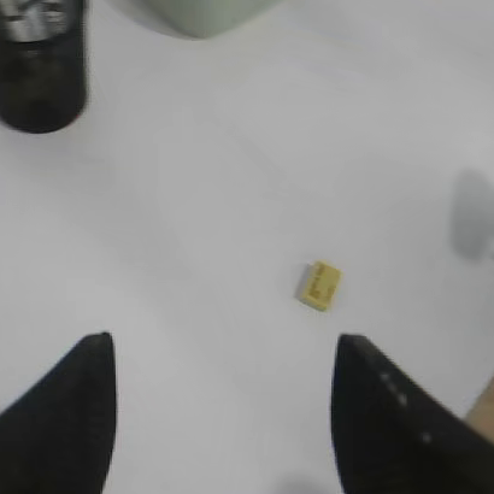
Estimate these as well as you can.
Question: how much to move the arm left or right and up or down so it lines up with the pen holder at (35,77)
Answer in centimeters. Use signs: + is right and down.
Answer: (-12.9, -1.8)

Question: How close are the fingertips to the small yellow eraser, distance-wise, in centimeters?
Answer: 32.6

Question: Determine the axial distance between the fingertips and the pen holder at (35,77). Answer in centimeters.
Answer: 32.8

